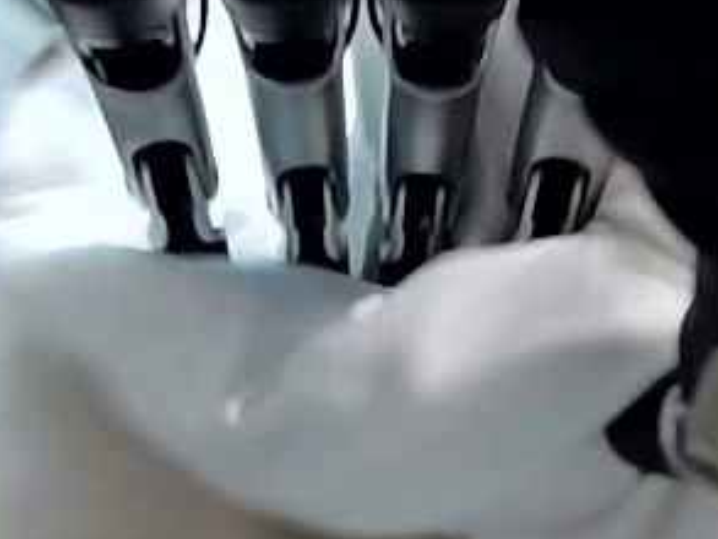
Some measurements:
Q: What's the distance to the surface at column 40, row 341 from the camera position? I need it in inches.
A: 6.0 inches, roughly.
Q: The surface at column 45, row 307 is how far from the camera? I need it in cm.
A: Maybe 14.8 centimetres.
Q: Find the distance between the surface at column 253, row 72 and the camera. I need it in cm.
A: It's about 12.7 centimetres away.
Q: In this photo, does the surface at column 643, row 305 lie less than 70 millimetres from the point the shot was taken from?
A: nope
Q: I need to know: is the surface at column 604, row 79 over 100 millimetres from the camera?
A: nope
